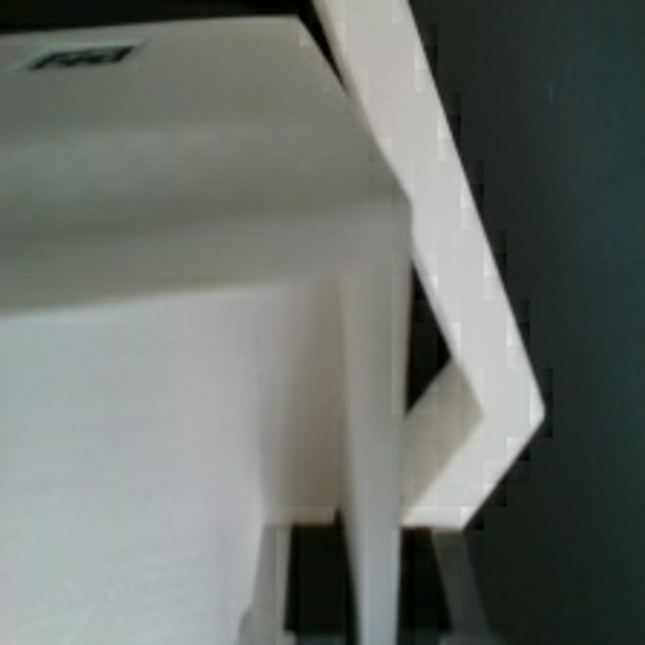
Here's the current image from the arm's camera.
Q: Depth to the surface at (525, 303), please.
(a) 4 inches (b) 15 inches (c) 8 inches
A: (c) 8 inches
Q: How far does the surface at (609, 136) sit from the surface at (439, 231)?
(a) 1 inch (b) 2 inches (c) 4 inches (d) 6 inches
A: (c) 4 inches
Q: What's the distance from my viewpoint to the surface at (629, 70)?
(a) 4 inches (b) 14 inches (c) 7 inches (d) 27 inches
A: (c) 7 inches
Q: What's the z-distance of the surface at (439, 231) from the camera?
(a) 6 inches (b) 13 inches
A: (a) 6 inches
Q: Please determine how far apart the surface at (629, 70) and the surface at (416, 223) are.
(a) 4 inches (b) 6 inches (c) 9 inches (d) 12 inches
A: (a) 4 inches
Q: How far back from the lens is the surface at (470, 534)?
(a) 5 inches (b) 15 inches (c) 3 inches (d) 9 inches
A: (d) 9 inches
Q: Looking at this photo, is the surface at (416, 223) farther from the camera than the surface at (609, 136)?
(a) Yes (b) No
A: (b) No
